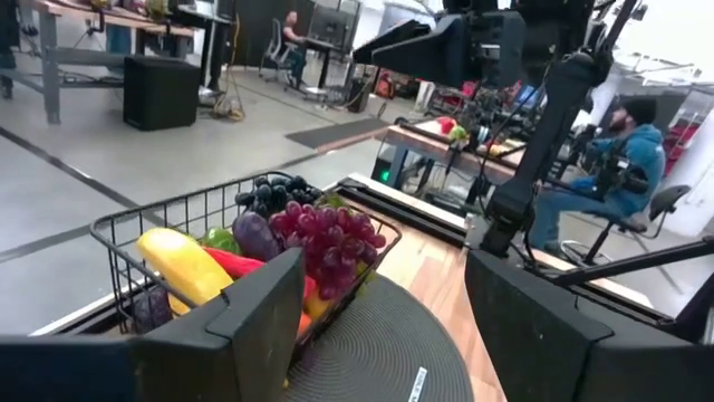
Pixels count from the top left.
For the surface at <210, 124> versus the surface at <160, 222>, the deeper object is the surface at <210, 124>.
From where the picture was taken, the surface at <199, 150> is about 301 centimetres away.
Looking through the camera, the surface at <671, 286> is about 283 centimetres away.
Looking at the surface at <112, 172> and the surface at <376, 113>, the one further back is the surface at <376, 113>.
